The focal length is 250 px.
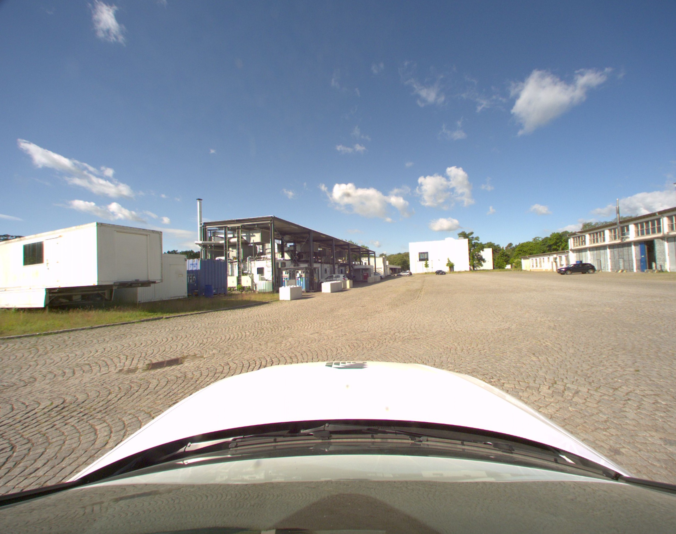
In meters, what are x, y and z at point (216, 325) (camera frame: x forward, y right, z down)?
(8.64, -4.31, 2.02)

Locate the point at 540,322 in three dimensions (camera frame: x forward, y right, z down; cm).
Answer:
(643, 503, 143)

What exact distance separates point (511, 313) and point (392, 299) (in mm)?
7442

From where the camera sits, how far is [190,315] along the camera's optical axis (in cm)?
1096

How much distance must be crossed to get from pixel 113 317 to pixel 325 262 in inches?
1266

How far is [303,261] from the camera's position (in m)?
33.7

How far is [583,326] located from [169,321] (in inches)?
506

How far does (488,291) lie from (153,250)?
61.7 feet

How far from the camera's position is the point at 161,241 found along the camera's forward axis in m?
12.1

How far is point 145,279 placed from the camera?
37.5ft

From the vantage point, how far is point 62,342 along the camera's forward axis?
693 centimetres

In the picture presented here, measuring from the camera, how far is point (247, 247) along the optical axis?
25841 millimetres

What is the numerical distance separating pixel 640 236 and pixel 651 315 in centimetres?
4190

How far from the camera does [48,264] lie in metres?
11.2

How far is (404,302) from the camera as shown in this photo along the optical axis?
43.6 feet

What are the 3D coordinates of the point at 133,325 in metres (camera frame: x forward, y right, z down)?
(9.04, -7.46, 2.12)

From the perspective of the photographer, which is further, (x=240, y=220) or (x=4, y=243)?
(x=240, y=220)

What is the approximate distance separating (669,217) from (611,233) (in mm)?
10043

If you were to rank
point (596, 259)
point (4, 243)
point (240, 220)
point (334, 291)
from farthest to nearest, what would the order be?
point (596, 259), point (240, 220), point (334, 291), point (4, 243)

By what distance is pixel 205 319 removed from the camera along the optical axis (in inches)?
387

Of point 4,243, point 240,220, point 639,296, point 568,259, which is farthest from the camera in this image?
point 568,259

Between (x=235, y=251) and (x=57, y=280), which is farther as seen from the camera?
(x=235, y=251)

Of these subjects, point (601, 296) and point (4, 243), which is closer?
point (601, 296)
